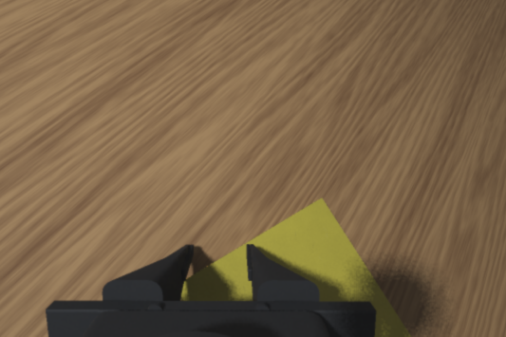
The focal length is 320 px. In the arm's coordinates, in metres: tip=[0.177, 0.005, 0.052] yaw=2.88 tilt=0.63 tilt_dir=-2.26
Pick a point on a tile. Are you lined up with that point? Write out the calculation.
Tile: pixel (308, 255)
Spot straight below the gripper: (215, 251)
Offset right in the picture ≈ 0.053 m
Offset up in the picture ≈ -0.001 m
Picture right, in the arm's axes = (cos(yaw), sin(yaw)) = (cos(2.88), sin(2.88)) = (-0.966, 0.259)
Picture up, in the arm's axes = (-sin(yaw), cos(yaw)) = (-0.259, -0.966)
Move = offset right × picture right + offset up × picture up = 0.053 × (-0.966, 0.259) + (-0.001) × (-0.259, -0.966) = (-0.051, 0.015) m
New position = tip + move = (0.177, 0.005) + (-0.051, 0.015) = (0.126, 0.020) m
Length of the move = √((-0.051)² + 0.015²) = 0.053 m
Lined up (within 0.02 m)? 0.053 ≥ 0.02, so no
